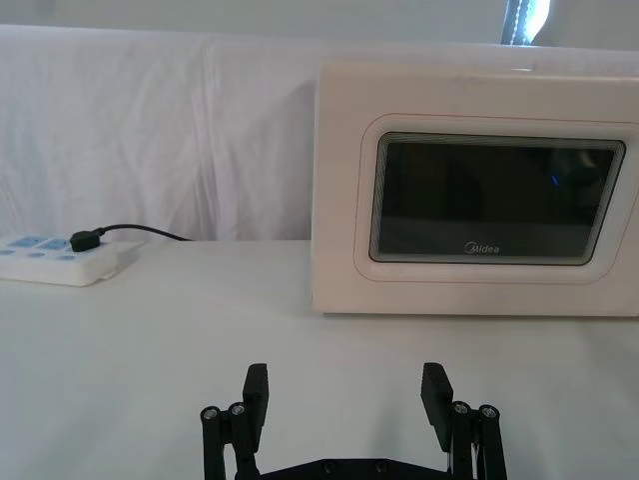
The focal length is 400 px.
The surface at column 321, row 254 or the surface at column 369, row 451: which one is farther away from the camera? My answer is the surface at column 321, row 254.
Tell me if the surface at column 212, row 19 is beyond 200 centimeters from the camera. No.
How far from the surface at column 603, row 374 is the surface at column 212, row 19? Around 81.2 centimeters, point to point.
Who's farther from the camera here, the surface at column 314, row 59 or the surface at column 603, row 374? That's the surface at column 314, row 59.
How far is the surface at column 413, row 130 from where the picture was taken? It's roughly 34.0 centimeters from the lens.
Report the depth value at the surface at column 598, row 200. That's 37.8 centimeters.
Please determine how far apart the surface at column 314, row 59 and the surface at column 321, row 254 are. Estimated: 36.9 centimeters.
